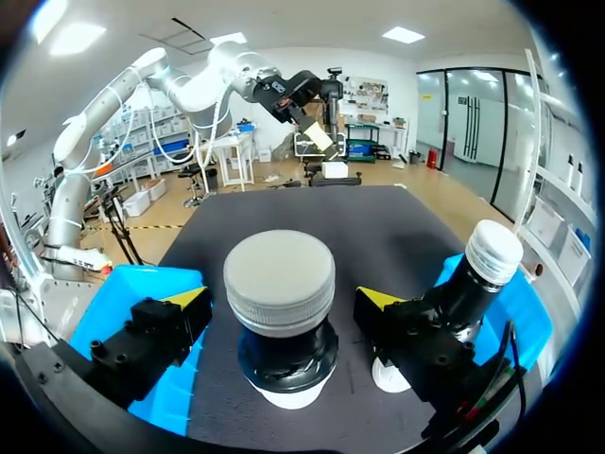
What is the distance between the camera and pixel (x=382, y=61)?
[A] 3.0 meters
[B] 1.5 meters
[C] 0.8 meters
[A]
Distance between the cap at (x=278, y=269) and pixel (x=425, y=105) please
[A] 7.9 meters
[B] 5.1 meters
[B]
How much farther into the scene does pixel (x=232, y=183) lie than pixel (x=184, y=86)?
[A] 2.5 meters
[B] 1.4 meters
[A]
Estimate depth: pixel (x=376, y=71).
[A] 1.8 meters
[B] 3.1 meters
[C] 5.4 meters
[B]
